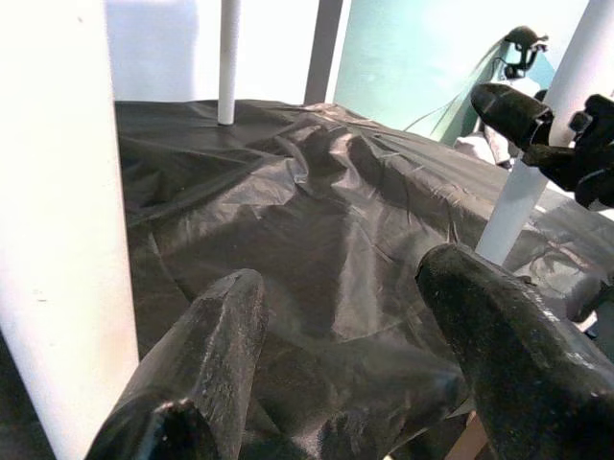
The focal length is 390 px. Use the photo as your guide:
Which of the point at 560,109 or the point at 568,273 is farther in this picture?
the point at 568,273

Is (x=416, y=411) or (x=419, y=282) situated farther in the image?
(x=416, y=411)

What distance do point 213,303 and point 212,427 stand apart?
0.024m

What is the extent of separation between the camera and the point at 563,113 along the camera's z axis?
0.914 feet

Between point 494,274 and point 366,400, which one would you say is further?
point 366,400

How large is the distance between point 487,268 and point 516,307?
1.5 cm

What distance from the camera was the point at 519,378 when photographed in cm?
6.3

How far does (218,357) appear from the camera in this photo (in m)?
0.065

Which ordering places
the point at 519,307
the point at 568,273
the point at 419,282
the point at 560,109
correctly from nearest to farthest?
the point at 519,307 → the point at 419,282 → the point at 560,109 → the point at 568,273

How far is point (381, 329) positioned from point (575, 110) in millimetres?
207

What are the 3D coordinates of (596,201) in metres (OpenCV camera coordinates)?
(0.191, -0.018, 0.259)

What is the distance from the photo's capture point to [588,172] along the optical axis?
25.6 centimetres

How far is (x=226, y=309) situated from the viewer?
75mm

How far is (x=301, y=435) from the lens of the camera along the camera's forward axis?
0.589ft

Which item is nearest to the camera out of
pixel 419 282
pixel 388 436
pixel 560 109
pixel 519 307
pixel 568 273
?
pixel 519 307

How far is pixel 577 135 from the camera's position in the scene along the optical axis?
26.9 cm

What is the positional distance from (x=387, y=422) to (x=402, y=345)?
5.1 cm

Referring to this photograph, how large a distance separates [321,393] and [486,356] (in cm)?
14.4

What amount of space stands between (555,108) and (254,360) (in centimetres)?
29.5

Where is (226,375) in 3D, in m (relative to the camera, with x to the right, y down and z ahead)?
(-0.015, 0.025, 0.067)

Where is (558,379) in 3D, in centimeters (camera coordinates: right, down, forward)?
(3.6, 2.2, 5.7)

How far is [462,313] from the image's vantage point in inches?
3.23

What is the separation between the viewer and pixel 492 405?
0.071 meters
